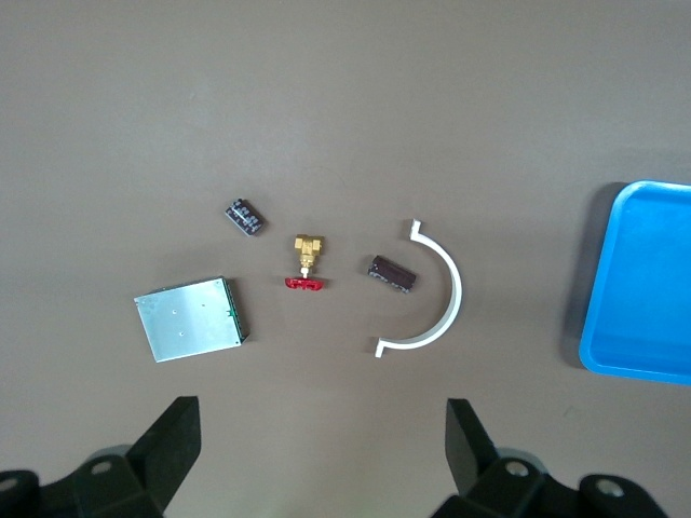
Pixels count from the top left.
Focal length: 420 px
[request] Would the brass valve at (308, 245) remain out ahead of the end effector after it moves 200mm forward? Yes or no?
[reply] yes
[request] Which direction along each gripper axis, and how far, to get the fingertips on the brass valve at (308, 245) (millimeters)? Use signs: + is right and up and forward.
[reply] (-45, 51, 406)
